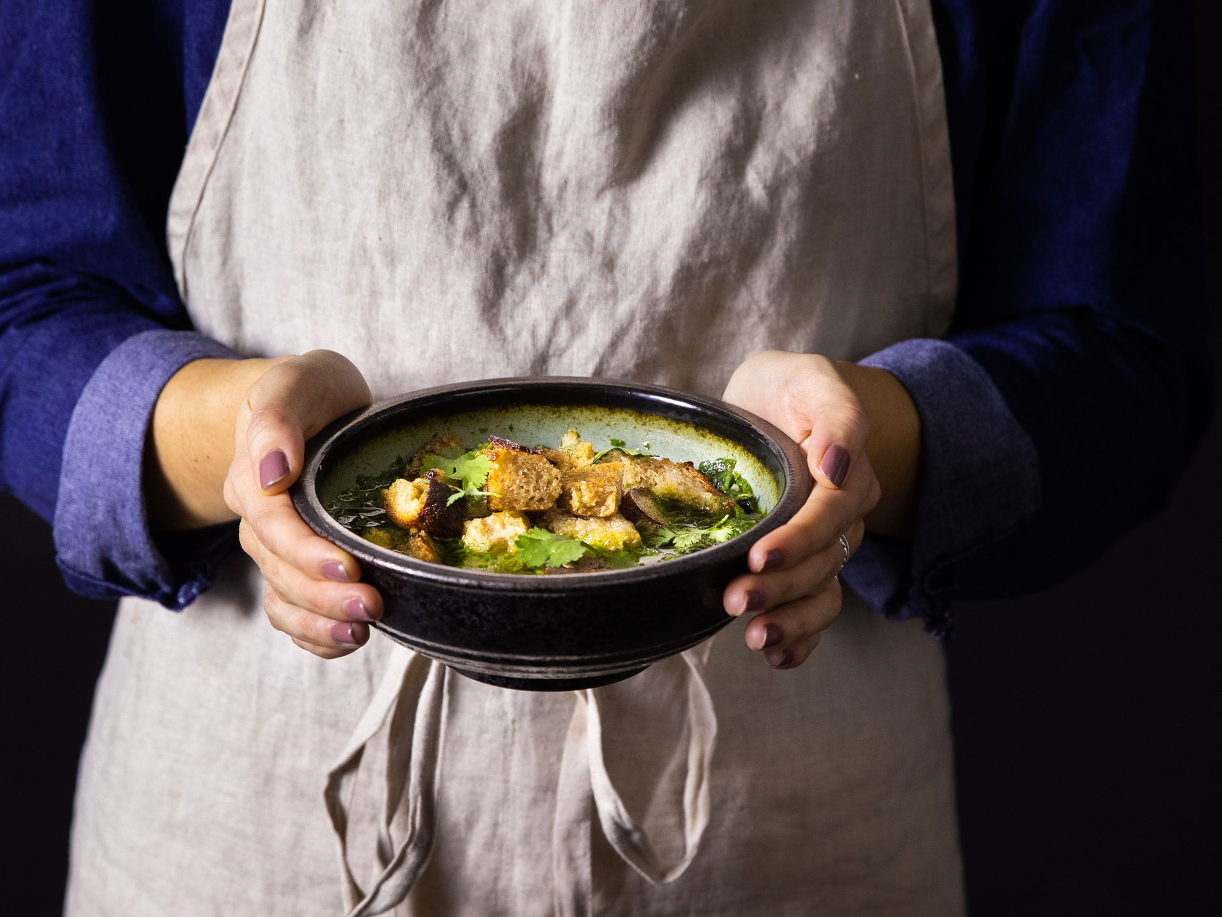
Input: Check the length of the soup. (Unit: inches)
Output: About 6.3 inches
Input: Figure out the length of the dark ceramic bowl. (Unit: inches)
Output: About 6.5 inches
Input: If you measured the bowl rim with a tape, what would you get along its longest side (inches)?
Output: About 7.0 inches
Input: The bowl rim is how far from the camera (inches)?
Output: About 25.6 inches
